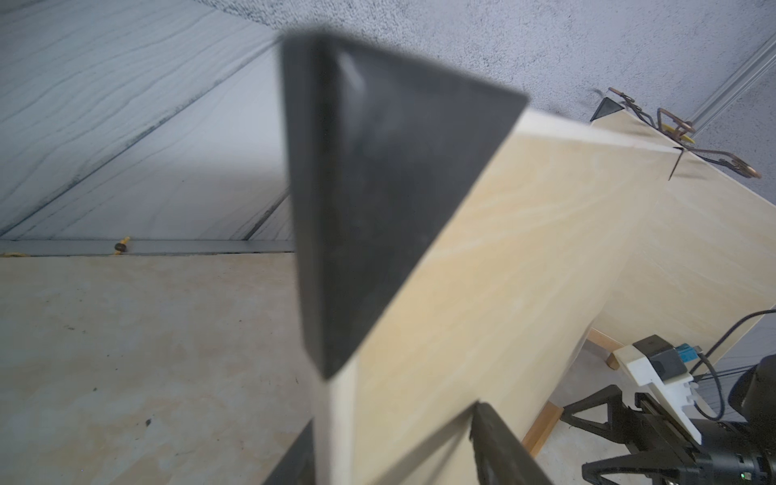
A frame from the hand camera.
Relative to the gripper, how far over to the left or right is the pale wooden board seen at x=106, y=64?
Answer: 22.9cm to the left
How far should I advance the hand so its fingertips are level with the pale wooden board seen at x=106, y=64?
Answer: around 19.2cm
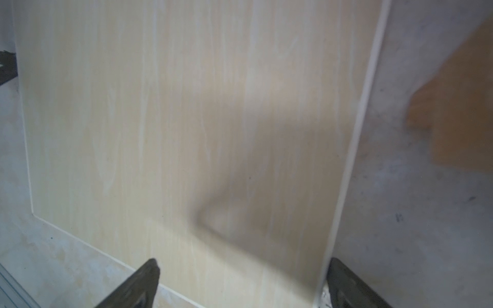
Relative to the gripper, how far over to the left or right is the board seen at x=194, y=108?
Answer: 3.2cm to the left
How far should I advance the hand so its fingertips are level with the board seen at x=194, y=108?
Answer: around 4.8cm
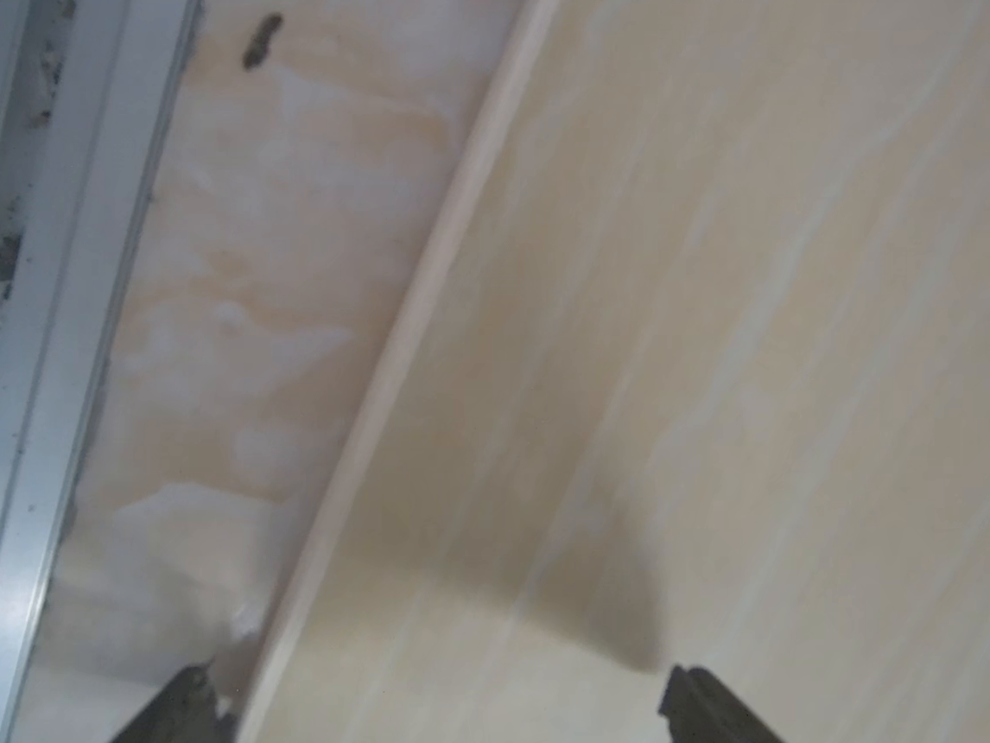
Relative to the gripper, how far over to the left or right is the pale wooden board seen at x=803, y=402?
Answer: 6.3cm to the right
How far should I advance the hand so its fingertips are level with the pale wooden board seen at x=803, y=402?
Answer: around 2.2cm
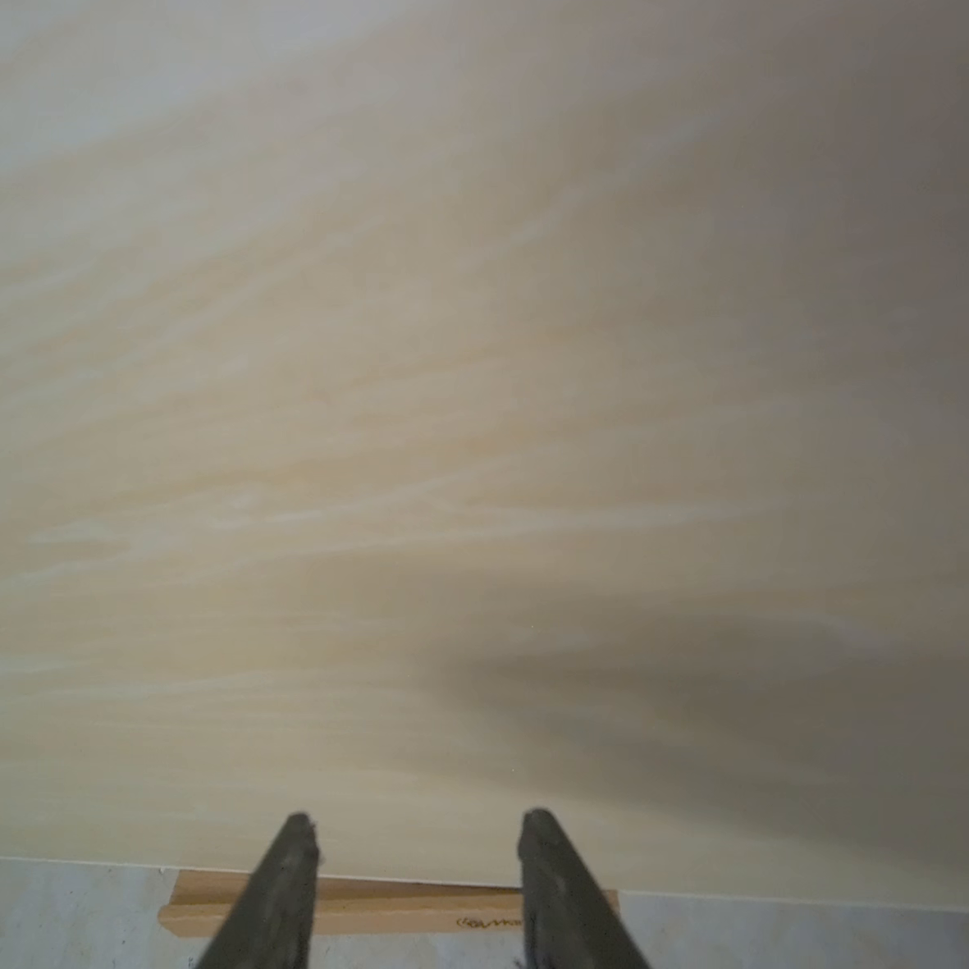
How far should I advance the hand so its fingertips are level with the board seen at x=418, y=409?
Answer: around 1.6cm
